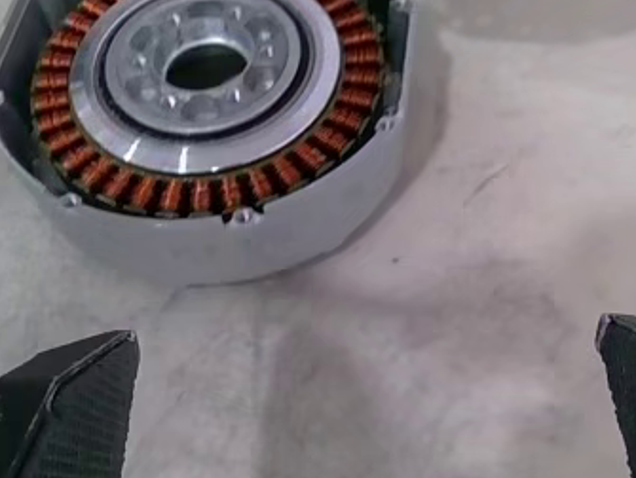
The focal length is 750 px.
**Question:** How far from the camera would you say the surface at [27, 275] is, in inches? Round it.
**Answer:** approx. 6 inches

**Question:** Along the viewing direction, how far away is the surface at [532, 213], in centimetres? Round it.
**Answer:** approx. 17 centimetres

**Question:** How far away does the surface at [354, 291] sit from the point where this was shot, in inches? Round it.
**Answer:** approx. 6 inches

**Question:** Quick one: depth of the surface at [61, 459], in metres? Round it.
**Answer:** approx. 0.07 metres

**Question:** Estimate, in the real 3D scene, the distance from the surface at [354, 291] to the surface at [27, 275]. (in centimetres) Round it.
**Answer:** approx. 7 centimetres

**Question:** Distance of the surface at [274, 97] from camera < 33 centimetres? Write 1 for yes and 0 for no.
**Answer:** 1

